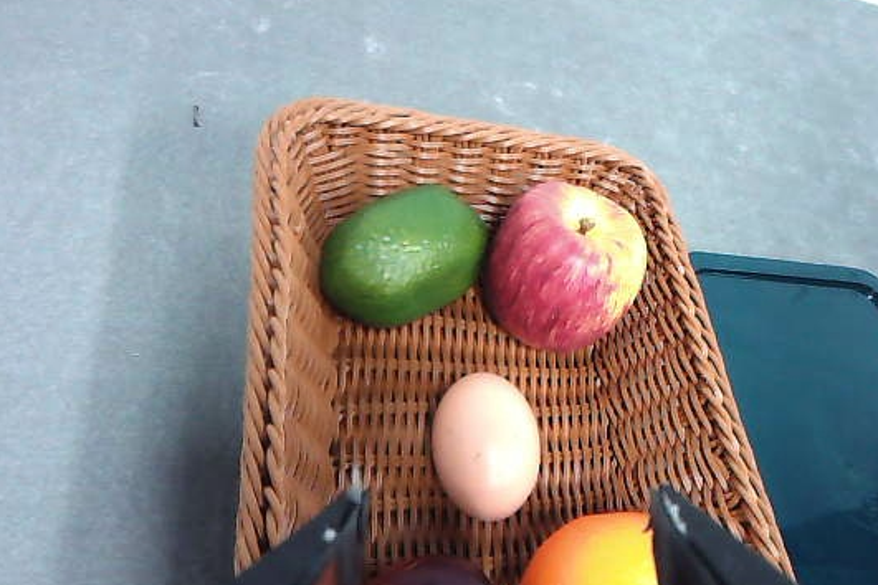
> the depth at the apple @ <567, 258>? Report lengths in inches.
12.5 in
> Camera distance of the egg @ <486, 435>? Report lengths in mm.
293 mm
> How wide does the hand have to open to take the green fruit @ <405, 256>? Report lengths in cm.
5.3 cm
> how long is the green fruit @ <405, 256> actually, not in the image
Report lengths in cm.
7.5 cm
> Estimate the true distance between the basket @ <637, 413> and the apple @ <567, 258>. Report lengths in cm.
8.4 cm
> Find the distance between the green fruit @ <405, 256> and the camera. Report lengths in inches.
12.1 in
